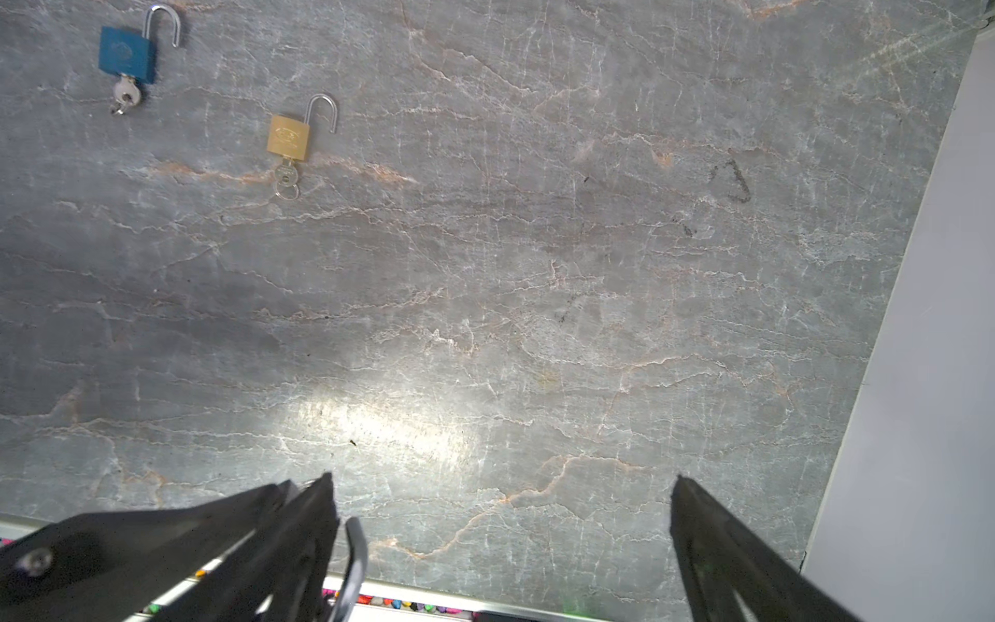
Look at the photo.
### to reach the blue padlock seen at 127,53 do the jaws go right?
no

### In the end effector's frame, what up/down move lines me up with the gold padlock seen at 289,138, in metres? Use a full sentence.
The TCP, moving up or down in the end effector's frame to center on the gold padlock seen at 289,138, needs to go 0.072 m up.

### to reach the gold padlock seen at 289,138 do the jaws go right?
no

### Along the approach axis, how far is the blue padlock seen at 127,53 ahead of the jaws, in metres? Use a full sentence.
The gripper's remaining advance to be level with the blue padlock seen at 127,53 is 0.207 m.

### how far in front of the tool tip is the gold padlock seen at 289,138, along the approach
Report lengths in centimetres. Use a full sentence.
The remaining forward travel before the fingers are even with the gold padlock seen at 289,138 is 20.6 cm.

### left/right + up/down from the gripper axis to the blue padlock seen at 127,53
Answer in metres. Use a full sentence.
The in-plane displacement from the gripper axis to the blue padlock seen at 127,53 amounts to 0.239 m left and 0.119 m up.

